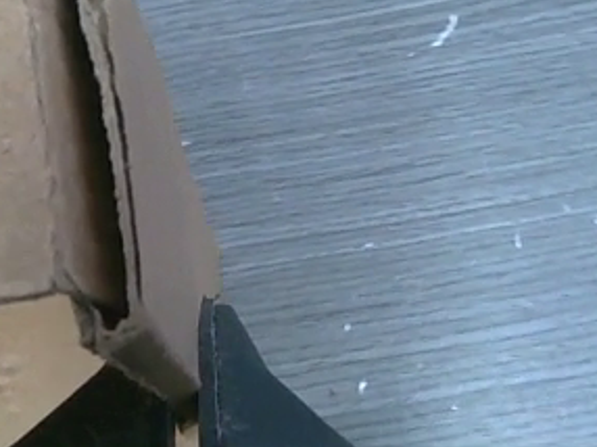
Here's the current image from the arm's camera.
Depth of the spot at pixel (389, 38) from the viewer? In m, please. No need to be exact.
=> 0.26 m
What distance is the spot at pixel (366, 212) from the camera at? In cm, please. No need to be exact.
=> 25 cm
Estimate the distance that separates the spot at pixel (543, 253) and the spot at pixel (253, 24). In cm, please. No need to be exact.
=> 11 cm
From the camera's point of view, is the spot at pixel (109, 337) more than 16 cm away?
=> No
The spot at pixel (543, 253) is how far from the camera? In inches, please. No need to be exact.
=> 10 in
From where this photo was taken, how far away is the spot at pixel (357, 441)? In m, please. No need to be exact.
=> 0.24 m
